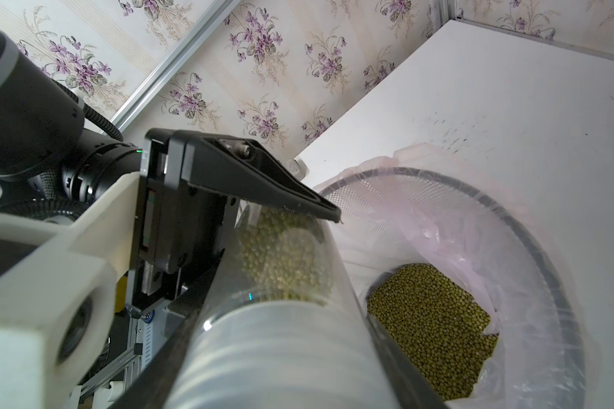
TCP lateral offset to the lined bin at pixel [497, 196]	right by 0.160 m
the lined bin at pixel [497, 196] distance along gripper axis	0.101 m
